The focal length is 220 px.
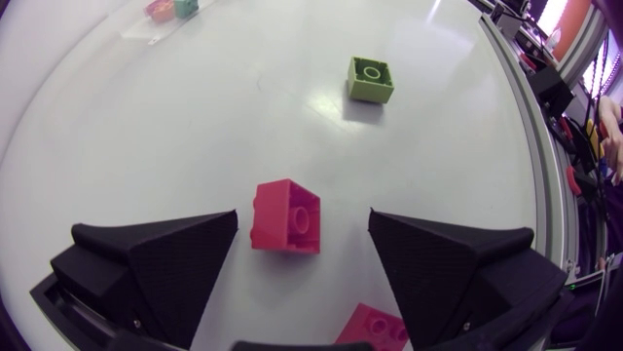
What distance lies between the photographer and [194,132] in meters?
0.15

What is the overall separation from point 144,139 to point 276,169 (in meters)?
0.11

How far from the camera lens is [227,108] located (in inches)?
6.29

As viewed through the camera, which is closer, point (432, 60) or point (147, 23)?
point (432, 60)

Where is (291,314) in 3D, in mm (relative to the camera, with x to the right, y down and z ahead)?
(-6, 85, 99)

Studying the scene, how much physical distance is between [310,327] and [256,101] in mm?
157

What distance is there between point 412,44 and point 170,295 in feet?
1.02

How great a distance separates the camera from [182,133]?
0.486 ft

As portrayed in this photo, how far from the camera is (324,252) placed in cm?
11.7

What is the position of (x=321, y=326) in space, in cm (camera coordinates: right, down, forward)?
(1.1, 9.2, 9.6)

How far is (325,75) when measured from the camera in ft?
0.59

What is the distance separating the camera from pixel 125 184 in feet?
0.41

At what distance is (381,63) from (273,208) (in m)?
0.14

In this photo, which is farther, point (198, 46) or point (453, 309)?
point (198, 46)

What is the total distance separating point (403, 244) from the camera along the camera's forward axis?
0.07 metres

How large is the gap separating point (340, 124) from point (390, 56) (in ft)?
0.39

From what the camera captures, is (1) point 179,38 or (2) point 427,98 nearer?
(2) point 427,98

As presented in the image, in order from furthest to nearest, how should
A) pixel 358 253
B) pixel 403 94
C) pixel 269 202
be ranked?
pixel 403 94
pixel 358 253
pixel 269 202

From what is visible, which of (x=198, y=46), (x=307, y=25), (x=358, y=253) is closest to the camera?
(x=358, y=253)

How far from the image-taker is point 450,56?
22.6 centimetres

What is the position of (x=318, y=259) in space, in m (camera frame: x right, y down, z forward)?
(0.009, 0.057, 0.115)

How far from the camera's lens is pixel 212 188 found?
131 millimetres

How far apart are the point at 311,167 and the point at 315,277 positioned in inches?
2.67
